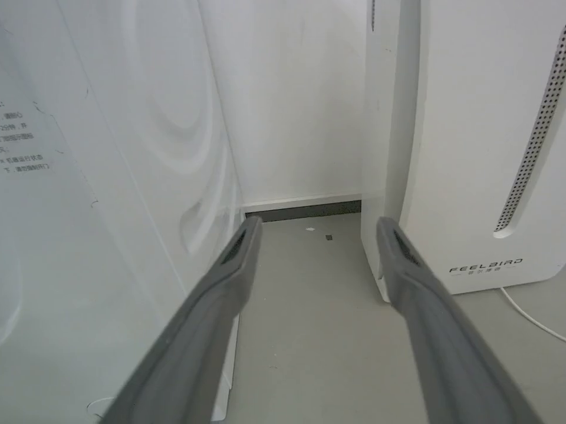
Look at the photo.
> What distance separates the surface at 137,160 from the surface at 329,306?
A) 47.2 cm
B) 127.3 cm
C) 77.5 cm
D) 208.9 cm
A
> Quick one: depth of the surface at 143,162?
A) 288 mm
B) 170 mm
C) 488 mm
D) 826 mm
A
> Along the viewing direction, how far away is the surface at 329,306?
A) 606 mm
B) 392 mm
A
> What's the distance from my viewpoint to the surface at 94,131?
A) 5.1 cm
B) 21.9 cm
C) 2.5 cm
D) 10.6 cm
B
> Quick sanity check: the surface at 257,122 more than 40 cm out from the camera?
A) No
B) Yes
B
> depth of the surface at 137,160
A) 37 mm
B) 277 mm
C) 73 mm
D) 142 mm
B
